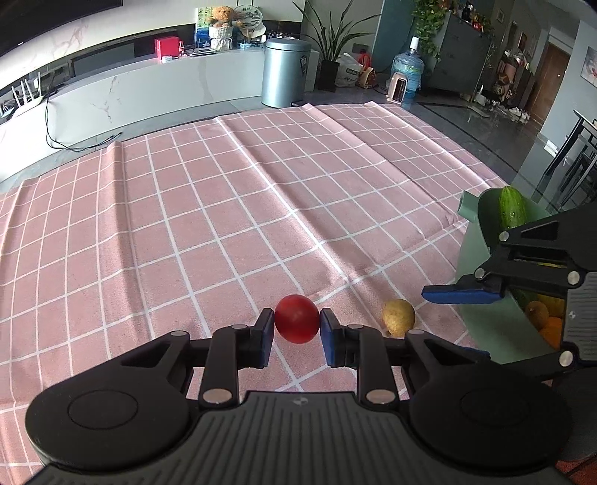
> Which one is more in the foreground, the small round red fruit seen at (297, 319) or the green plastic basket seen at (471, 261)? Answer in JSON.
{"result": "small round red fruit"}
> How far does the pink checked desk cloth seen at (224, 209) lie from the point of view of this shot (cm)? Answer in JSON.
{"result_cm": 26.8}
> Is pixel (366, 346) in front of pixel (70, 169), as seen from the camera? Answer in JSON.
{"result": true}
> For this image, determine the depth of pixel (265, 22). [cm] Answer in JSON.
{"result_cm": 136.8}
